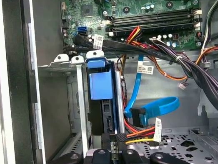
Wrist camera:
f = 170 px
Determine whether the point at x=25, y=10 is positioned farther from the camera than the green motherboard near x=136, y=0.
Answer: No
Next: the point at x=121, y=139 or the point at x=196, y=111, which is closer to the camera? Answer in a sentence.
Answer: I'd say the point at x=121, y=139.
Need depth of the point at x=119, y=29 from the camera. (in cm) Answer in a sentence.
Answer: That's 29 centimeters.
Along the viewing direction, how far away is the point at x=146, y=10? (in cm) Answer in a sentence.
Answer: The camera is 29 centimeters from the point at x=146, y=10.
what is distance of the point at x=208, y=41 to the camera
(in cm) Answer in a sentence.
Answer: That's 28 centimeters.
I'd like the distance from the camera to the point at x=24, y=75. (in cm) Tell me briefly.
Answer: Somewhere near 15 centimeters.
